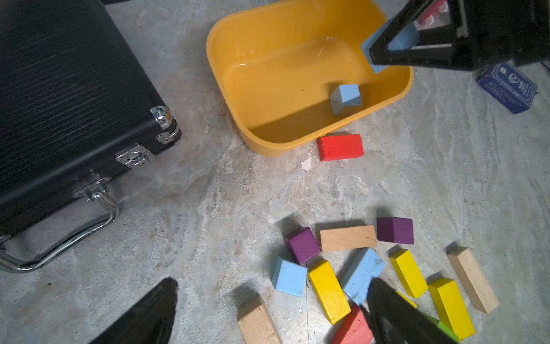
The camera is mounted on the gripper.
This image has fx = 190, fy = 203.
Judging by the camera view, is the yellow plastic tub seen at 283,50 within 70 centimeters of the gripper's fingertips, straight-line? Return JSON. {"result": true}
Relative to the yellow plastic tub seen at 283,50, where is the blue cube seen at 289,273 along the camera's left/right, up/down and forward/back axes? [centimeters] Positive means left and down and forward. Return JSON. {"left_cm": -0.1, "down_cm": 27.8, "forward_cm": -8.5}
